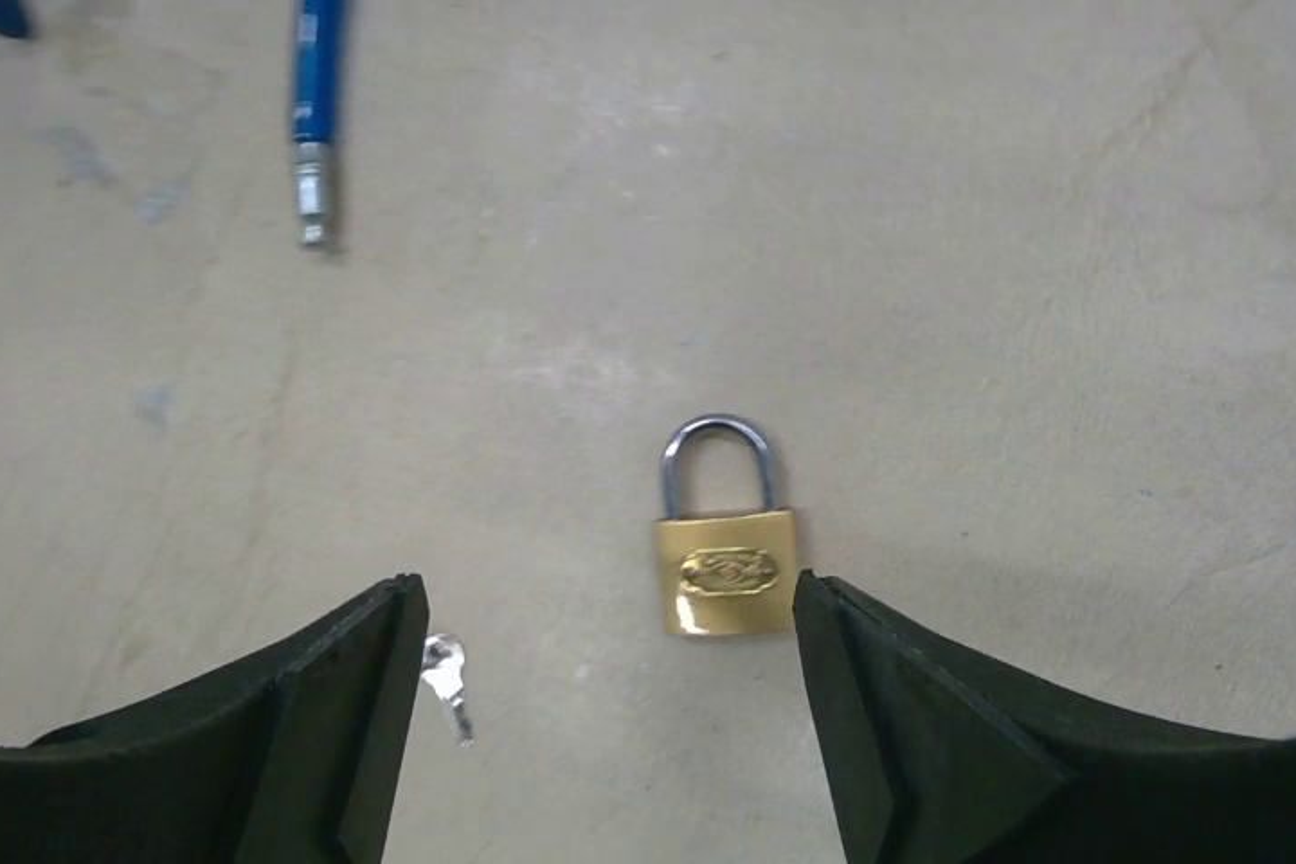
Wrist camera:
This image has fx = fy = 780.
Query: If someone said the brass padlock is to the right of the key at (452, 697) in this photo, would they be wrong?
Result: no
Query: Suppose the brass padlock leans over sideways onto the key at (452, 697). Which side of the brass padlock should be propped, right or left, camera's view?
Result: left
